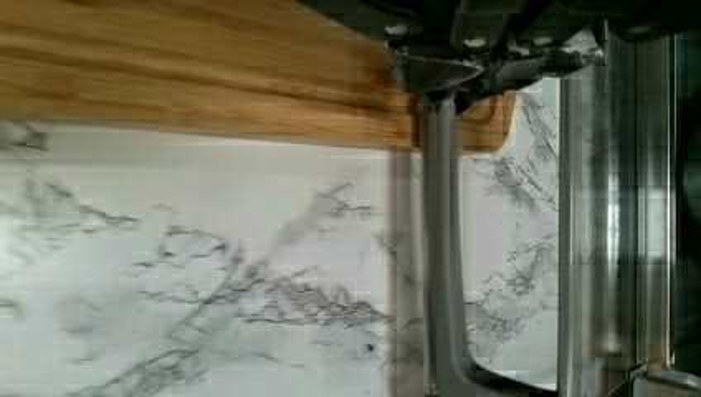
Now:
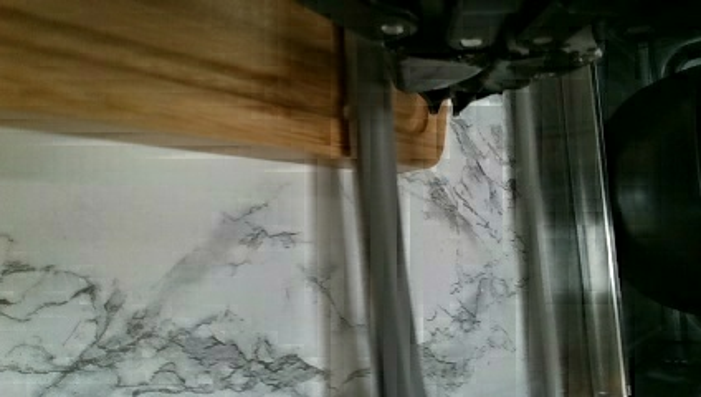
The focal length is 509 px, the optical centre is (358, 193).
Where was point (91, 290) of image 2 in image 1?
[224, 247]
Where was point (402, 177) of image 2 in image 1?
[469, 158]
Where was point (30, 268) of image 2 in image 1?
[184, 231]
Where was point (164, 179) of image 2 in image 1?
[274, 165]
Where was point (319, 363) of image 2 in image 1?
[385, 309]
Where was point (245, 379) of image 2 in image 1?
[327, 317]
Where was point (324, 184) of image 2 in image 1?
[398, 167]
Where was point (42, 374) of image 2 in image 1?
[189, 304]
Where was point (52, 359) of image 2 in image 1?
[196, 294]
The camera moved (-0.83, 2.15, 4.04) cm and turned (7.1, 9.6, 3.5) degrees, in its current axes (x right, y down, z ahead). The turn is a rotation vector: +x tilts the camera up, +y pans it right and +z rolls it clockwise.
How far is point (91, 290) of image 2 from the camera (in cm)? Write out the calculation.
Same point in image 1: (224, 247)
Lens distortion: small
Without the rotation = (224, 247) rotated by (-7.1, -9.6, -3.5) degrees = (129, 329)
Disparity in y = 329 - 290 = 39 px
Pixels from centre = 329 - 193 = 136 px
Depth = (focal length * move down - pixels from centre * move ahead) / disparity = (509 * 2.15 - 136 * 4.04) / 39 = (1094.35 - 549.44) / 39 = 544.91 / 39 = 14.0 cm
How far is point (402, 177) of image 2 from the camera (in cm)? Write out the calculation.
Same point in image 1: (469, 158)
Lens distortion: small
Without the rotation = (469, 158) rotated by (-7.1, -9.6, -3.5) degrees = (382, 217)
Disparity in y = 217 - 177 = 40 px
Pixels from centre = 217 - 193 = 24 px
Depth = (focal length * move down - pixels from centre * move ahead) / disparity = (509 * 2.15 - 24 * 4.04) / 40 = (1094.35 - 96.96) / 40 = 997.39 / 40 = 24.9 cm
